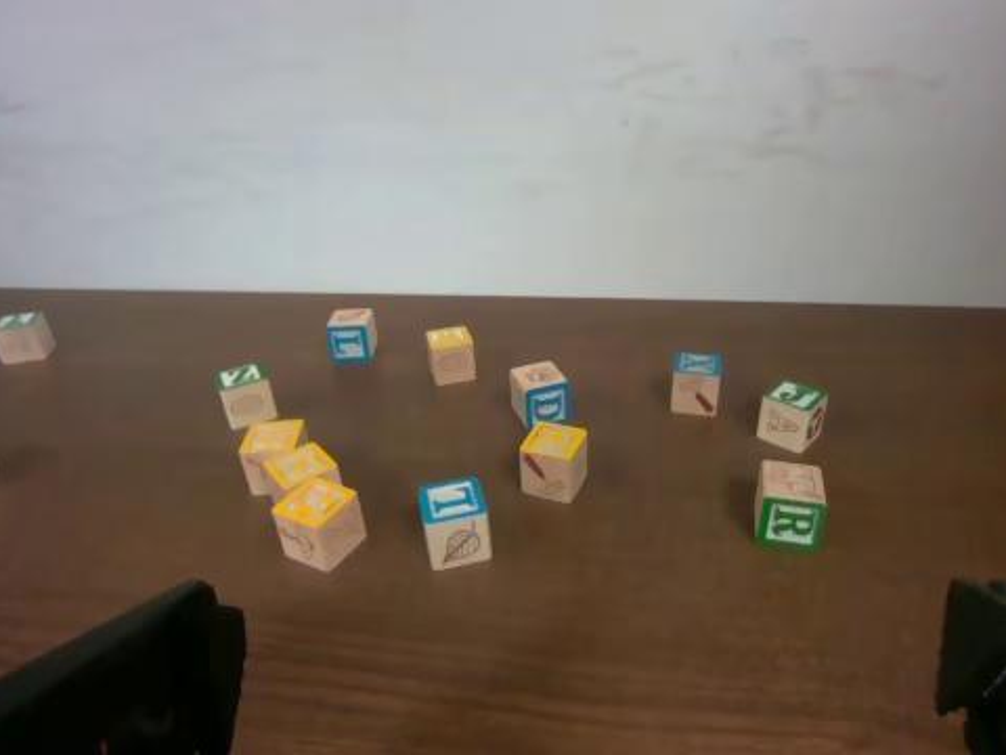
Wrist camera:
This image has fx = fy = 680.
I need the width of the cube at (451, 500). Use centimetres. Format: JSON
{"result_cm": 3.1}

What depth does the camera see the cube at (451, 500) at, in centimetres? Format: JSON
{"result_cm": 33.4}

